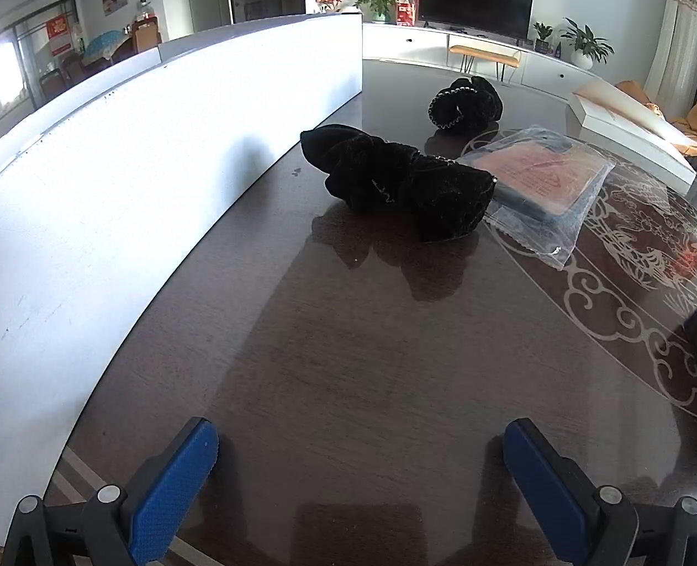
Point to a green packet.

Not in the image

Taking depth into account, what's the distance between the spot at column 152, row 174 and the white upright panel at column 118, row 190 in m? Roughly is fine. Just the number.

0.02

